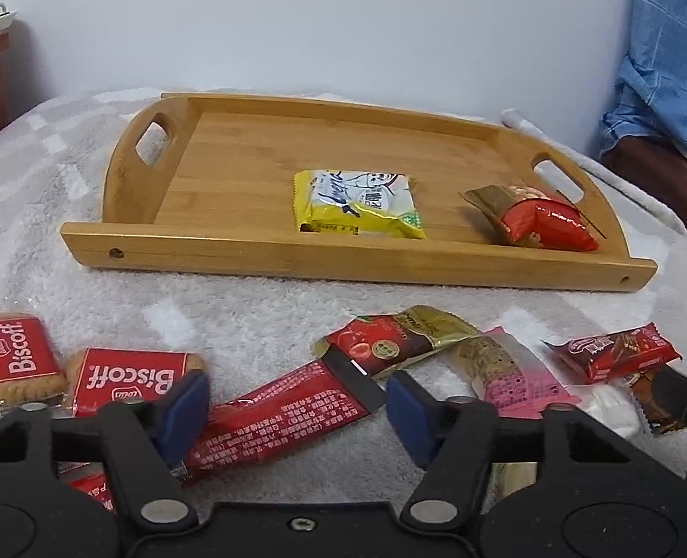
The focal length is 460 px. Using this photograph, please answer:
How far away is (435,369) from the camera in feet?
0.705

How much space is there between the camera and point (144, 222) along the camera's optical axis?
24.5 centimetres

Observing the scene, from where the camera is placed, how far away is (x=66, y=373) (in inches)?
6.74

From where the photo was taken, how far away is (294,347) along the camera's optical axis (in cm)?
21.2

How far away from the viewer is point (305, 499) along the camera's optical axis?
15.9 cm

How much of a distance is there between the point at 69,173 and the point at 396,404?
312mm

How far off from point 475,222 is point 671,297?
0.602ft

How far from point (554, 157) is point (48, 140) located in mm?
479

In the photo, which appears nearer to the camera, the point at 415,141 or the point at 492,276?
the point at 492,276

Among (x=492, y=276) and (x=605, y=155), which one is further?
(x=605, y=155)

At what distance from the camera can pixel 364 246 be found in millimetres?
234

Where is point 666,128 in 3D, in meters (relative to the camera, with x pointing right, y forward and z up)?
(0.533, 0.583, 0.236)

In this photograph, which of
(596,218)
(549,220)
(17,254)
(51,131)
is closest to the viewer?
(17,254)

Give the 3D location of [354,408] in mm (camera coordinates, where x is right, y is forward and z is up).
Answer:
(5, 176, -51)

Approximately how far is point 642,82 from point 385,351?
655mm

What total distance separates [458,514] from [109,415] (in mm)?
72

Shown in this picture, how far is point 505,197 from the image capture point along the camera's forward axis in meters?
0.278

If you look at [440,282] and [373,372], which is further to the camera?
[440,282]

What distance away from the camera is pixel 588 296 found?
0.913 ft

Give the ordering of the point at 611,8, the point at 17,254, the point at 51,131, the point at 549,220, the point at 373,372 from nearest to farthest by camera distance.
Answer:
the point at 373,372 → the point at 17,254 → the point at 549,220 → the point at 51,131 → the point at 611,8

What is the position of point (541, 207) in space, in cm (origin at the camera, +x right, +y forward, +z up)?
(12.5, 26.9, 4.4)

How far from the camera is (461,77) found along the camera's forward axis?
63.5 cm

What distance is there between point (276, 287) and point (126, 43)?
520 mm
